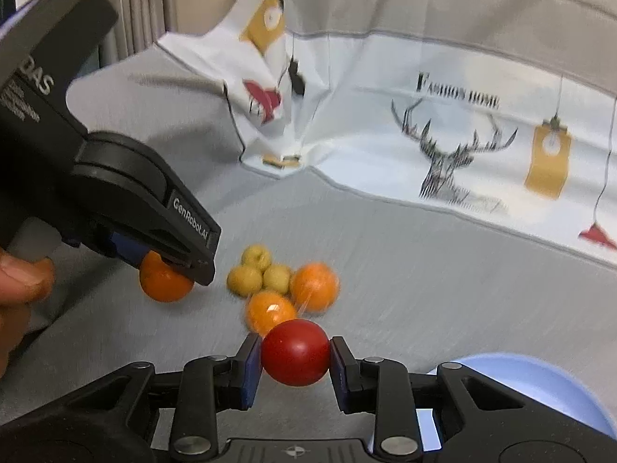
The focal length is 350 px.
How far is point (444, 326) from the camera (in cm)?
26.8
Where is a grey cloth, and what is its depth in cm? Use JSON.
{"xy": [434, 286], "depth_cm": 30.4}
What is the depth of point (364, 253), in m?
0.339
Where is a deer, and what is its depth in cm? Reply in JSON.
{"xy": [439, 184], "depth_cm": 45.1}
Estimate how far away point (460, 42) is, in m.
0.390
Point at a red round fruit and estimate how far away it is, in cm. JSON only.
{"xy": [295, 354], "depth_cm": 13.0}
